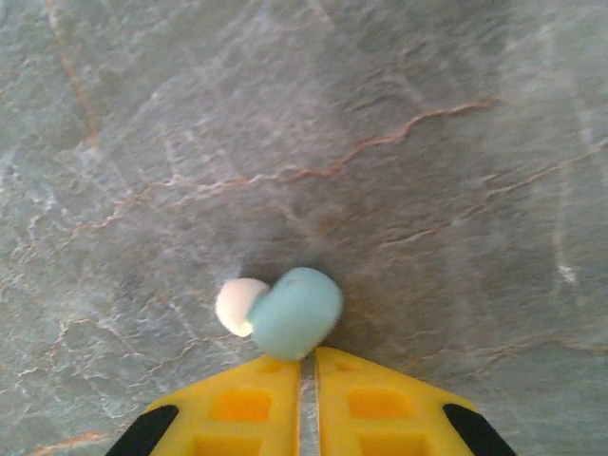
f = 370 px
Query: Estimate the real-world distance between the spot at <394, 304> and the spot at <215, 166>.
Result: Approximately 4.8 centimetres.
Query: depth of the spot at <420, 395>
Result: Estimated at 6.7 centimetres.
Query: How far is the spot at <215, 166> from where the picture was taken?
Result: It's about 7.8 centimetres away.
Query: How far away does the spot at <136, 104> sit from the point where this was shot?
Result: Close to 7.6 centimetres.
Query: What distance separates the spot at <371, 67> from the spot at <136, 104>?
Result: Roughly 4.8 centimetres.
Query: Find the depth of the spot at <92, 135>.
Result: Close to 8.2 centimetres.
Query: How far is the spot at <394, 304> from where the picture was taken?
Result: I'd say 8.1 centimetres.
